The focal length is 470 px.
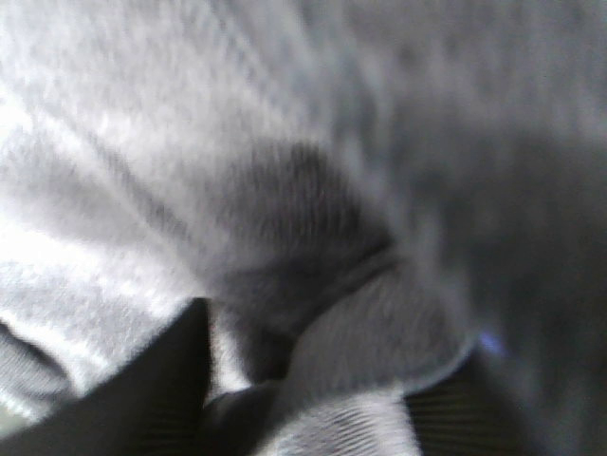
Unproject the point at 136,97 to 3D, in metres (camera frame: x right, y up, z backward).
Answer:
(-0.033, 0.022, -0.094)

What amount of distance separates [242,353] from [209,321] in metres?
0.031

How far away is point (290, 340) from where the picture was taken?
0.132 metres

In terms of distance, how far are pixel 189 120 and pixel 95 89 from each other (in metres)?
0.020

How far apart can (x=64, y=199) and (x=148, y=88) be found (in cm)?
4.6

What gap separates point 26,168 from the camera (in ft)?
0.377

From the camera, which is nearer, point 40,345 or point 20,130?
point 20,130

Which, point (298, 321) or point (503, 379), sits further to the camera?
point (298, 321)

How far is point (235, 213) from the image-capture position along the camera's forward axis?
105mm

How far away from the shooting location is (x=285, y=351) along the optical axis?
13.5 cm

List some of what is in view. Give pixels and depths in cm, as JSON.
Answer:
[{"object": "towel", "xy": [191, 142], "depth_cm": 9.7}]

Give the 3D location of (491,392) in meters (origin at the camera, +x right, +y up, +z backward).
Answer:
(0.030, -0.029, -0.075)

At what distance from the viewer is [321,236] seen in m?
0.106

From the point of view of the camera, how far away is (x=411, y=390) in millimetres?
85

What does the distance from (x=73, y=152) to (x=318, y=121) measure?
0.058 m

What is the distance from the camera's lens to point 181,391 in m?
0.093

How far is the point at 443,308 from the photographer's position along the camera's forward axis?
93mm

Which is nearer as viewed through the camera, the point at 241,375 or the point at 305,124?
the point at 305,124
